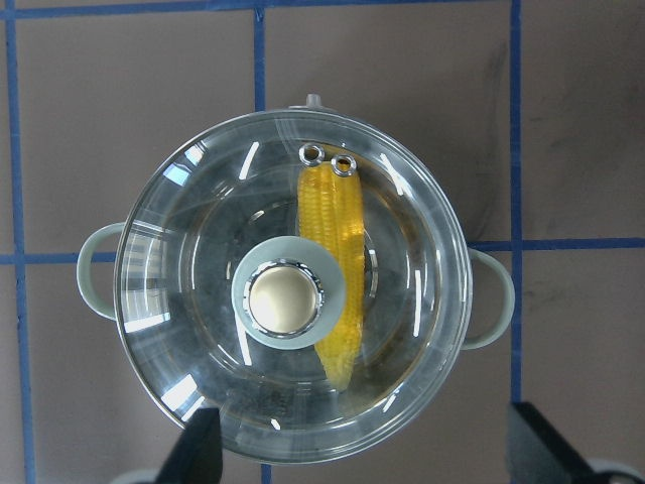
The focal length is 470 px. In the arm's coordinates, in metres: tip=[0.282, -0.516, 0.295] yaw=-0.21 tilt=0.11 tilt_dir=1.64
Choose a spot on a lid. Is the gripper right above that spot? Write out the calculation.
Lid: pixel (292, 281)
Where the gripper would land: (350, 321)
Offset right in the image ≈ -0.032 m
Offset up in the image ≈ 0.038 m
Image right, in the arm's axes = (cos(yaw), sin(yaw)) = (cos(-0.21), sin(-0.21)) = (0.978, -0.208)
Image up, in the arm's axes = (-sin(yaw), cos(yaw)) = (0.208, 0.978)
Move = offset right × image right + offset up × image up = -0.032 × (0.978, -0.208) + 0.038 × (0.208, 0.978) = (-0.023, 0.044) m
New position = tip + move = (0.282, -0.516) + (-0.023, 0.044) = (0.259, -0.472) m
Distance to move = √((-0.023)² + 0.044²) = 0.050 m
Lined up (within 0.02 m)? 0.050 ≥ 0.02, so no
